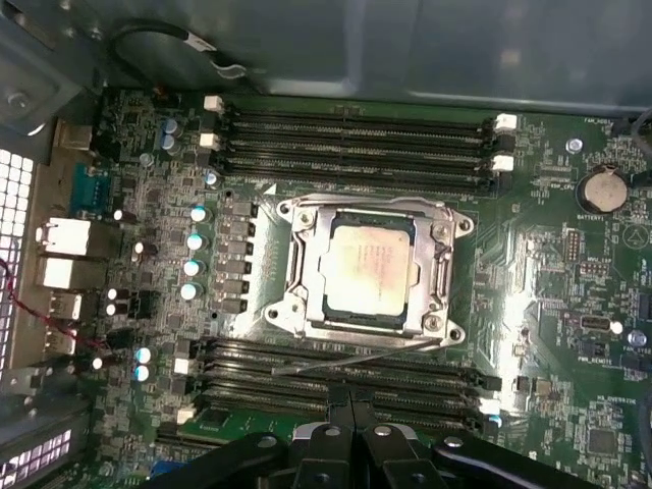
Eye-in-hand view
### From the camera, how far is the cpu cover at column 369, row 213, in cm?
20.7 centimetres

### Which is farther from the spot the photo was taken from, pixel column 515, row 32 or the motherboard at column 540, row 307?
the motherboard at column 540, row 307

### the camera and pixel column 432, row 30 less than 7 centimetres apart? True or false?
false

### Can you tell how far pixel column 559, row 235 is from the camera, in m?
0.204 metres

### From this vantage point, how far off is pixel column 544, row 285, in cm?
20.3 centimetres

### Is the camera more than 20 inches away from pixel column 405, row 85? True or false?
false

